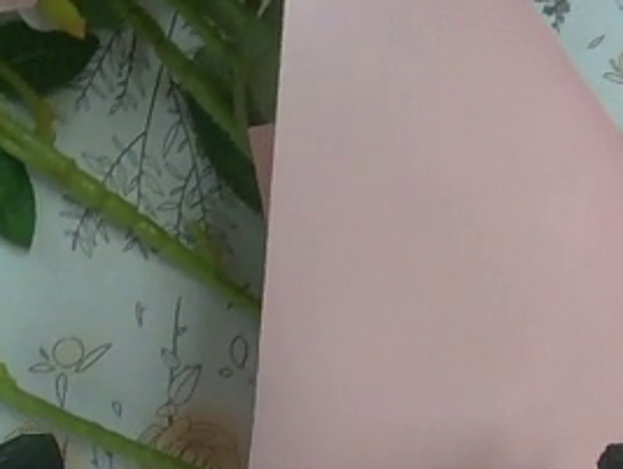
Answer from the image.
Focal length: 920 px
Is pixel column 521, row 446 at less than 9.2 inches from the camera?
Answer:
yes
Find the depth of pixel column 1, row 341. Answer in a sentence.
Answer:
The range from the camera to pixel column 1, row 341 is 9.0 inches.
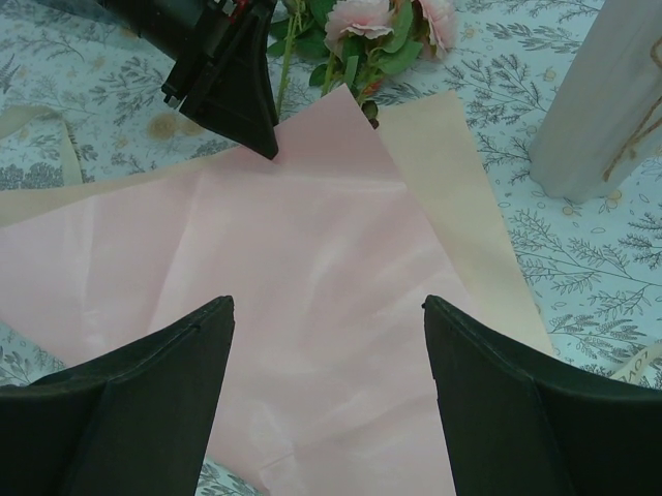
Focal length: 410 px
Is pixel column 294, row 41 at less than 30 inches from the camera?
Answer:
yes
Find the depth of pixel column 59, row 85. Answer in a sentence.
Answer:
The range from the camera to pixel column 59, row 85 is 20.6 inches.
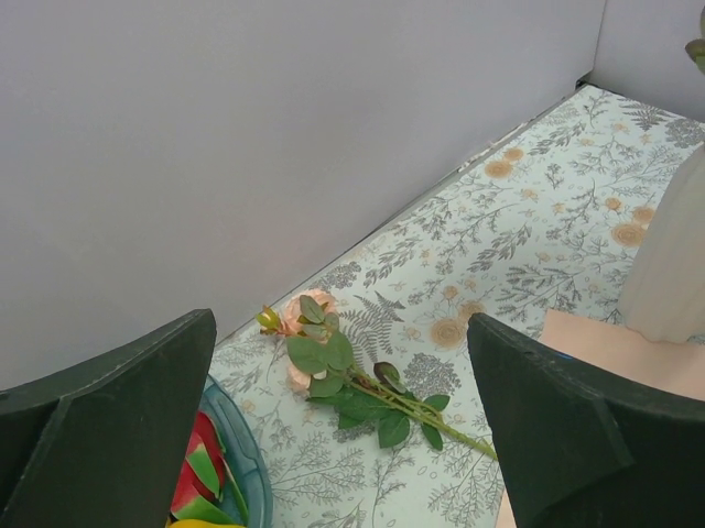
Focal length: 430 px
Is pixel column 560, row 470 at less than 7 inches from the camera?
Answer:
yes
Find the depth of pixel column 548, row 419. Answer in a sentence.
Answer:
The range from the camera to pixel column 548, row 419 is 3.6 inches.
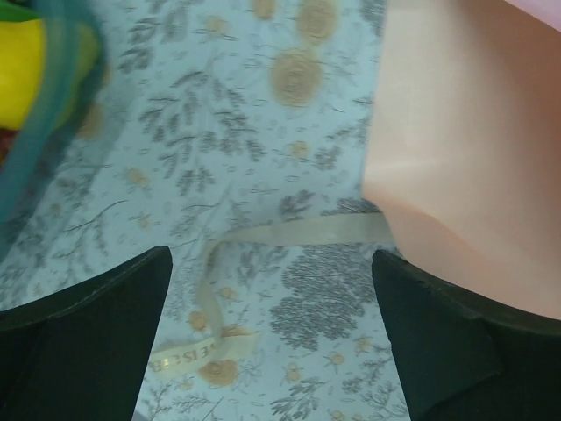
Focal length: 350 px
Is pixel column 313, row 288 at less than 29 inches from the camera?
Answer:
yes
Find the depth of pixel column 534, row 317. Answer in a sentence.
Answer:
The range from the camera to pixel column 534, row 317 is 3.1 inches.
